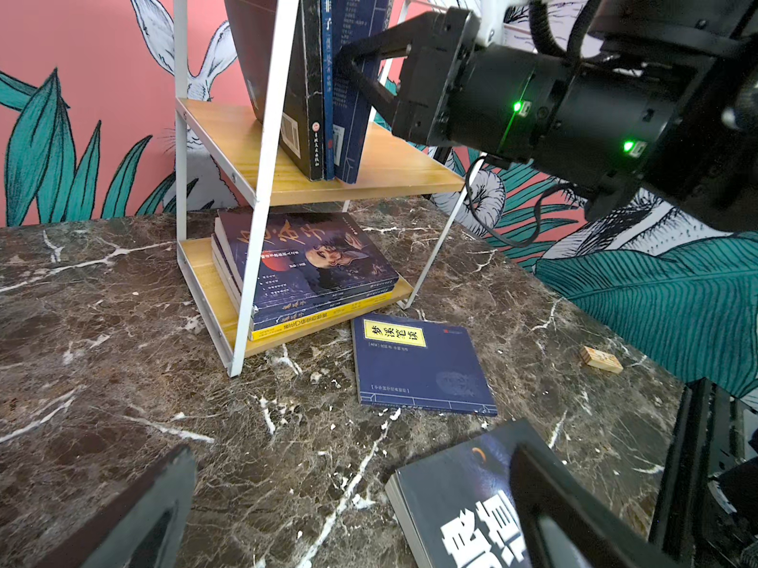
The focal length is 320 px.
In 'the black book at (306, 146) is ___ the camera than the navy book at (418, 364)', which phrase, closer to or farther from, would make the sentence right?
Answer: closer to
In the camera image, does the navy book at (418, 364) fail to be on the gripper's left?
Answer: yes
